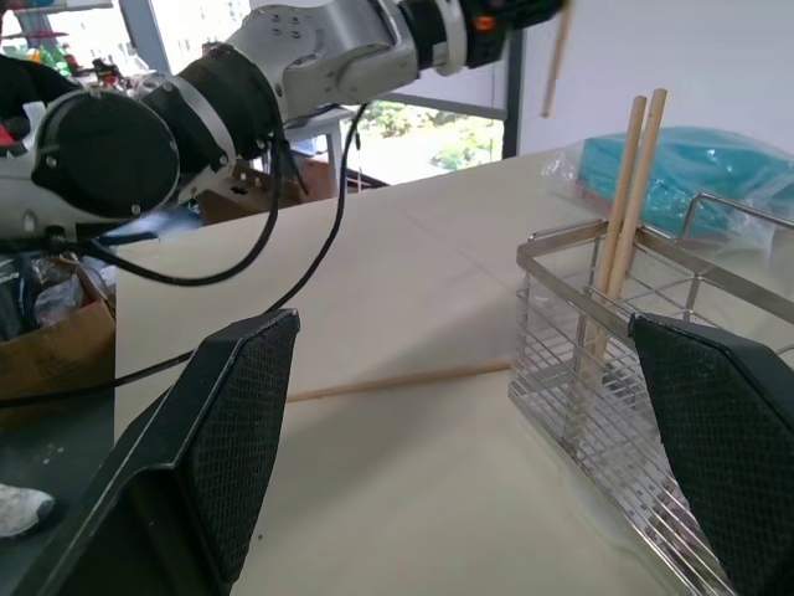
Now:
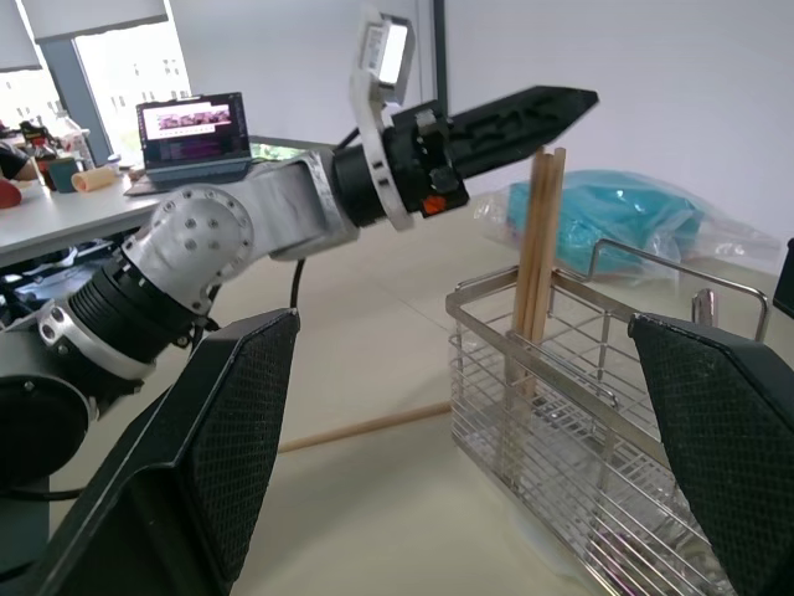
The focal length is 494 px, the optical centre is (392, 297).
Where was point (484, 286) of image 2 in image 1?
[560, 238]
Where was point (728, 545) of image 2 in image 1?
on the gripper
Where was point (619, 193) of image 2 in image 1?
[711, 152]
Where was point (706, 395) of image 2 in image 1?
on the gripper
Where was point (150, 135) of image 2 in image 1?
hidden
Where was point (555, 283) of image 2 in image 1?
[638, 241]
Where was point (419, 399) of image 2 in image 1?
[476, 354]
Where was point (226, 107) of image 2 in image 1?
hidden
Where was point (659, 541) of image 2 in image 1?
hidden
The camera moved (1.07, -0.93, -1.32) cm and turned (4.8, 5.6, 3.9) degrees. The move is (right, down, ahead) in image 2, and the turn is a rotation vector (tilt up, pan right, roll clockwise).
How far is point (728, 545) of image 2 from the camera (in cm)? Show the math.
In image 1: it moves with the camera, so can't triangulate
Depth by eye: about 7.0 cm
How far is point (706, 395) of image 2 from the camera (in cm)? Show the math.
In image 1: it moves with the camera, so can't triangulate
Depth by eye: about 7.6 cm
